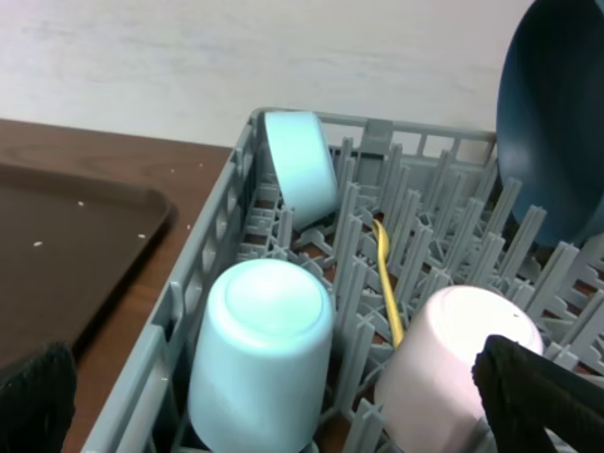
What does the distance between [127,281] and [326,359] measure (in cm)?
23.9

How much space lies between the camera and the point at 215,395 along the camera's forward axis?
0.182 metres

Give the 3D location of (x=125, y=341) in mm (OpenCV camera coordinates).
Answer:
(-137, 89, 304)

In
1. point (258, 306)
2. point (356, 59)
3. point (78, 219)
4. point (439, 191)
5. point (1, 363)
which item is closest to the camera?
point (258, 306)

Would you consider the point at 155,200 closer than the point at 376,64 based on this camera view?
Yes

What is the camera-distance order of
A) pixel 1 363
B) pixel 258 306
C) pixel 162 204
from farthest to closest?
pixel 162 204
pixel 1 363
pixel 258 306

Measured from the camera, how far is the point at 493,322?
21.6 cm

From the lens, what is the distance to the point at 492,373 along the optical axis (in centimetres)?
9.2

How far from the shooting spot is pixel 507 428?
8.8 centimetres

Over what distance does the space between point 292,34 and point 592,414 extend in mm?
545

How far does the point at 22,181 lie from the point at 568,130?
0.586m

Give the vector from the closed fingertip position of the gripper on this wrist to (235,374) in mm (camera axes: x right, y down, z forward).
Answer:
(-20, 28, 77)

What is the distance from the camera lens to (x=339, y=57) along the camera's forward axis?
1.774 ft

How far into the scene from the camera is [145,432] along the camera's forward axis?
0.596ft

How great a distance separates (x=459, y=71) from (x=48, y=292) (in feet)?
1.747

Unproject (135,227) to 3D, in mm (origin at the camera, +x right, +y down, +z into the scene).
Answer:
(-178, 1, 422)

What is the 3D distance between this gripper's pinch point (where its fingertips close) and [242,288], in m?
0.092

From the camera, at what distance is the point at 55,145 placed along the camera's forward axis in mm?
564

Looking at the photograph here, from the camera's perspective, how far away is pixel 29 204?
430 mm

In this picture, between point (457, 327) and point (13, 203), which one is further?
point (13, 203)

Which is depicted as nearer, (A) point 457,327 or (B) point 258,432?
(B) point 258,432

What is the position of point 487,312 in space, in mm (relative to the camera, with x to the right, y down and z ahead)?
(97, 45, 222)

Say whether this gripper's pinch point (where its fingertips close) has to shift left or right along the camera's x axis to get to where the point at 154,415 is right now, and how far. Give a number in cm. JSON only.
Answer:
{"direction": "left", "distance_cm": 6.4}

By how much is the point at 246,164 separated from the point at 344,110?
0.224 m

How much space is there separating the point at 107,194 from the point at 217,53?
0.244 metres

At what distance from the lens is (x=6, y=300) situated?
1.037ft

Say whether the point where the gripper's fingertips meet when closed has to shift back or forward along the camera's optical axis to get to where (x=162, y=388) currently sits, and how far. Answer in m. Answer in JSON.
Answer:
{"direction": "forward", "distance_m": 0.110}
